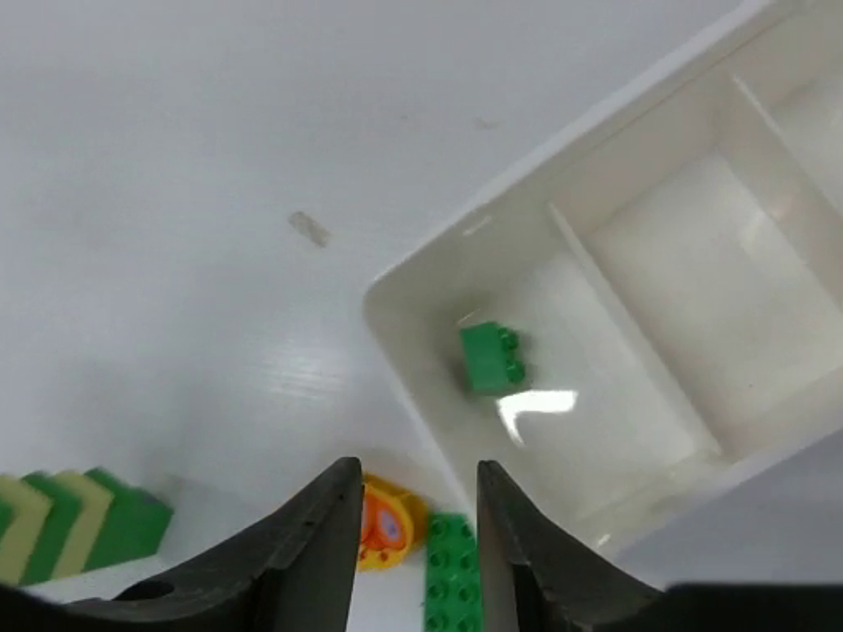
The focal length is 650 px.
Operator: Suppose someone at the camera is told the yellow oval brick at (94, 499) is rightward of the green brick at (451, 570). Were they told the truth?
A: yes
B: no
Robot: B: no
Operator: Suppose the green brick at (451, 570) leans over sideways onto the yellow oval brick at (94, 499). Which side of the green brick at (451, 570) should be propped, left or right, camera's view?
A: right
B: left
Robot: B: left
